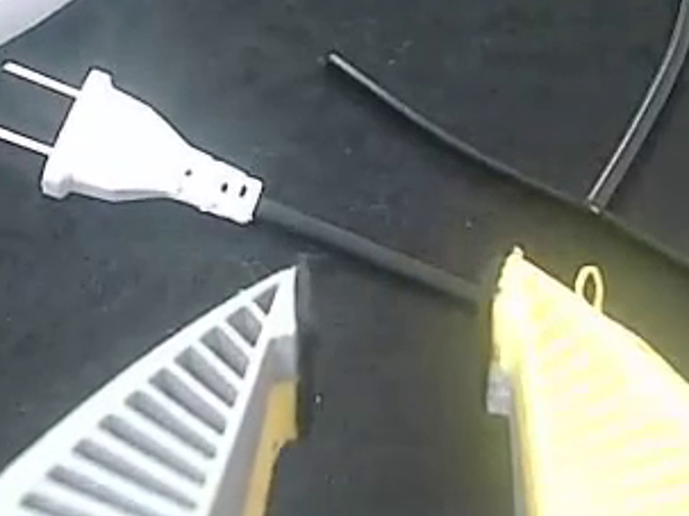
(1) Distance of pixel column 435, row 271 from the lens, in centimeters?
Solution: 21.1 centimeters
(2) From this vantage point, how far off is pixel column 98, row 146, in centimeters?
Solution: 19.7 centimeters
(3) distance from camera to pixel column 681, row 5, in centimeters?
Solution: 25.0 centimeters
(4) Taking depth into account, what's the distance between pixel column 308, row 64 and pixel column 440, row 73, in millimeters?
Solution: 30 millimeters
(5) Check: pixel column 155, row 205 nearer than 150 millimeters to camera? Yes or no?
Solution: no
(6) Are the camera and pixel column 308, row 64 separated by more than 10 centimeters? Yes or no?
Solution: yes
